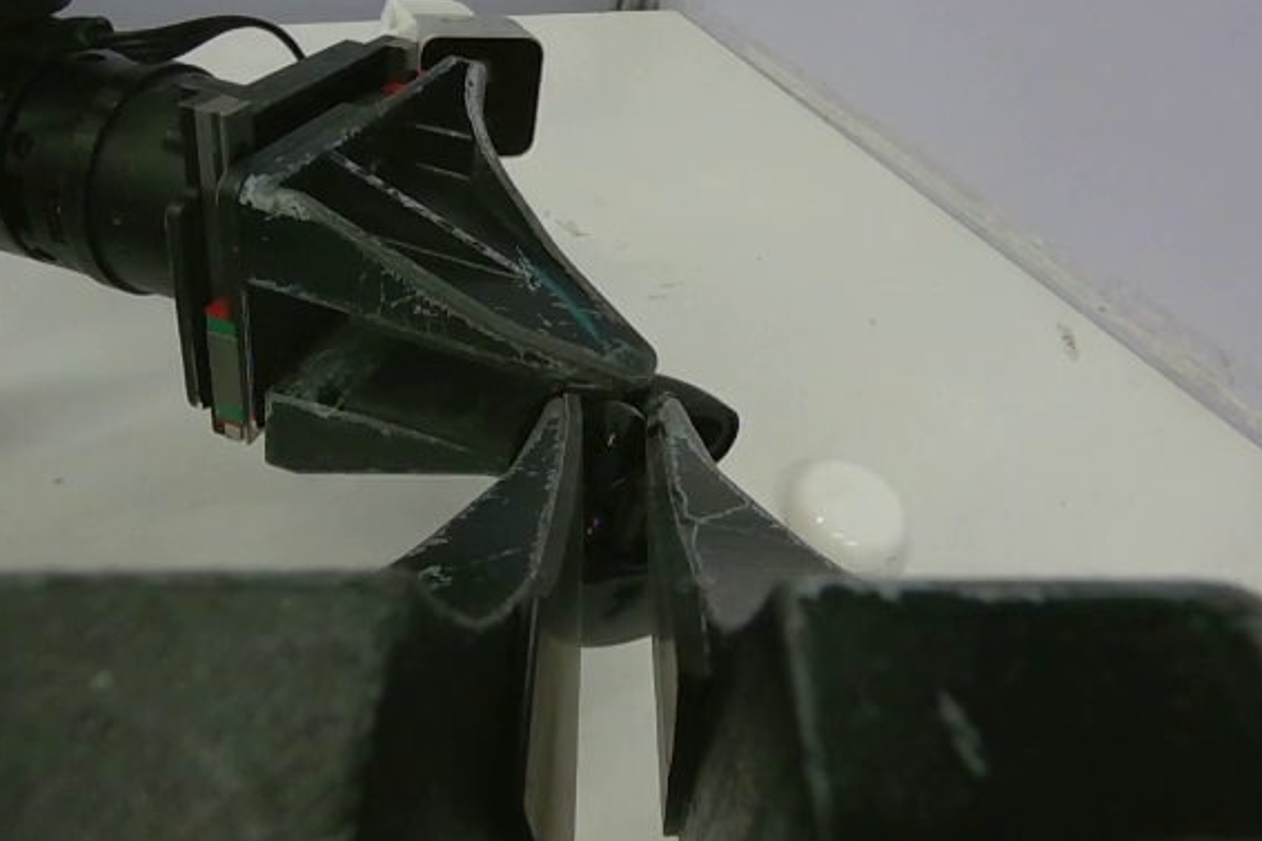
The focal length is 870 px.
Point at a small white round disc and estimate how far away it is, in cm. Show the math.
Position in the image: (844, 512)
Endpoints: (791, 487), (905, 544)
Span in pixels = √((905 - 791)² + (544 - 487)²) = 127 px
Real span ≈ 4.8 cm
Distance = focal length · real span / span in pixels = 870 · 4.8 / 127 = 32.9 cm
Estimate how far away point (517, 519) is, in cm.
9.1
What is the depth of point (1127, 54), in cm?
47.5
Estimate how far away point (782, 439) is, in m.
0.387
